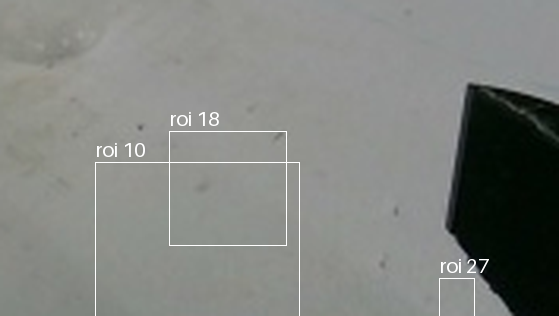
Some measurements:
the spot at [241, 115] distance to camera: 23.1 cm.
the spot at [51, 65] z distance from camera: 23.8 cm.
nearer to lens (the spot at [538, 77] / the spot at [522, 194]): The spot at [522, 194].
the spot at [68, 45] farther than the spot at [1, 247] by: 5.9 cm.
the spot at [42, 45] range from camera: 23.9 cm.
